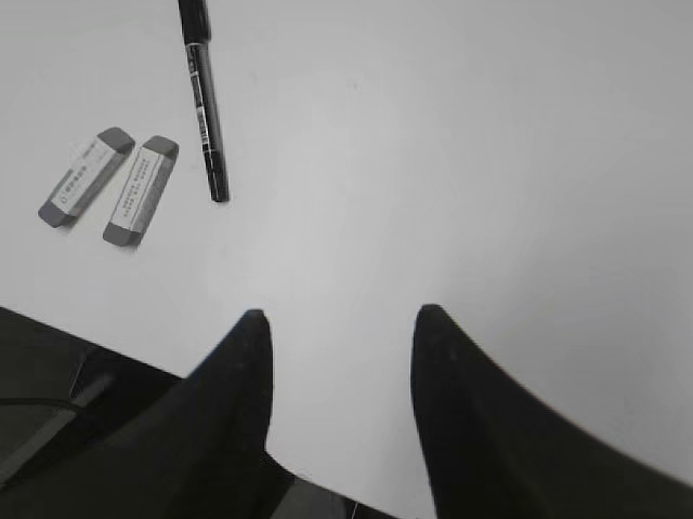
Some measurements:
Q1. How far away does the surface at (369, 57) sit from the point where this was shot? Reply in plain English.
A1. The range from the camera to the surface at (369, 57) is 0.297 m.

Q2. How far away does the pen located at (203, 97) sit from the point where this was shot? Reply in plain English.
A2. The range from the camera to the pen located at (203, 97) is 0.294 m.

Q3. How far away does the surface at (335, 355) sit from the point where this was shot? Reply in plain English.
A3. The range from the camera to the surface at (335, 355) is 0.276 m.

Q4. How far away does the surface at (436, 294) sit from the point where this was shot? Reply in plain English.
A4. The range from the camera to the surface at (436, 294) is 0.274 m.

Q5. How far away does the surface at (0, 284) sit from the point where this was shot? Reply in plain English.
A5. The range from the camera to the surface at (0, 284) is 0.302 m.

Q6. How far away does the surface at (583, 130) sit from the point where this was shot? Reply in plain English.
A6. The range from the camera to the surface at (583, 130) is 0.279 m.

